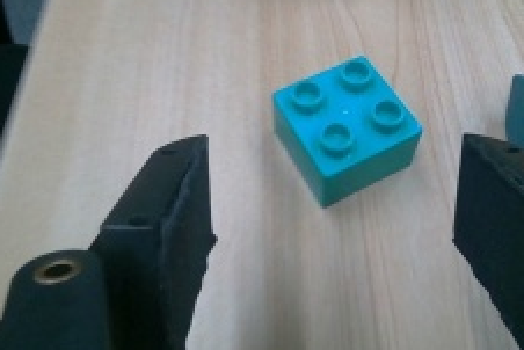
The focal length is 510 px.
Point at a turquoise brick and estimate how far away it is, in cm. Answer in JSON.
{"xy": [348, 130], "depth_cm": 13.5}
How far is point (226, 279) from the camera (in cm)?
13.7
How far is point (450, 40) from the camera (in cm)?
18.1
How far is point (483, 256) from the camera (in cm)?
8.9
